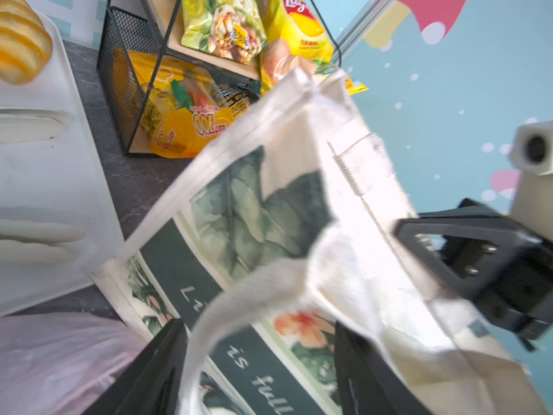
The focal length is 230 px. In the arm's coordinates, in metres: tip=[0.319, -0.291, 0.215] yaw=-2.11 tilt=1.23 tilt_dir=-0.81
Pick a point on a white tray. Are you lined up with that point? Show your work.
White tray: pixel (40, 180)
Spot straight below the gripper: (129, 372)
Error right in the image ≈ -0.137 m
Error up in the image ≈ 0.153 m
Image right, in the arm's axes = (cos(yaw), sin(yaw)) = (cos(-2.11), sin(-2.11)) = (-0.513, -0.858)
Image up, in the arm's axes = (-sin(yaw), cos(yaw)) = (0.858, -0.513)
Move = error right × image right + error up × image up = -0.137 × (-0.513, -0.858) + 0.153 × (0.858, -0.513) = (0.202, 0.039) m
Goal = tip + move = (0.319, -0.291) + (0.202, 0.039) = (0.521, -0.252) m
Distance to move = √(0.202² + 0.039²) = 0.206 m
Lined up (within 0.02 m)? 0.206 ≥ 0.02, so no
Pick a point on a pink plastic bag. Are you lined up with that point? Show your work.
Pink plastic bag: pixel (22, 365)
Spot straight below the gripper: (129, 372)
Error right in the image ≈ -0.079 m
Error up in the image ≈ 0.001 m
Image right, in the arm's axes = (cos(yaw), sin(yaw)) = (cos(-2.11), sin(-2.11)) = (-0.513, -0.858)
Image up, in the arm's axes = (-sin(yaw), cos(yaw)) = (0.858, -0.513)
Move = error right × image right + error up × image up = -0.079 × (-0.513, -0.858) + 0.001 × (0.858, -0.513) = (0.041, 0.067) m
Goal = tip + move = (0.319, -0.291) + (0.041, 0.067) = (0.360, -0.224) m
Distance to move = √(0.041² + 0.067²) = 0.079 m
Lined up (within 0.02 m)? 0.079 ≥ 0.02, so no
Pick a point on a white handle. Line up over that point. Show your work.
White handle: pixel (36, 231)
Spot straight below the gripper: (129, 372)
Error right in the image ≈ -0.112 m
Error up in the image ≈ 0.089 m
Image right, in the arm's axes = (cos(yaw), sin(yaw)) = (cos(-2.11), sin(-2.11)) = (-0.513, -0.858)
Image up, in the arm's axes = (-sin(yaw), cos(yaw)) = (0.858, -0.513)
Move = error right × image right + error up × image up = -0.112 × (-0.513, -0.858) + 0.089 × (0.858, -0.513) = (0.134, 0.050) m
Goal = tip + move = (0.319, -0.291) + (0.134, 0.050) = (0.453, -0.241) m
Distance to move = √(0.134² + 0.050²) = 0.143 m
Lined up already (within 0.02 m)? 0.143 ≥ 0.02, so no
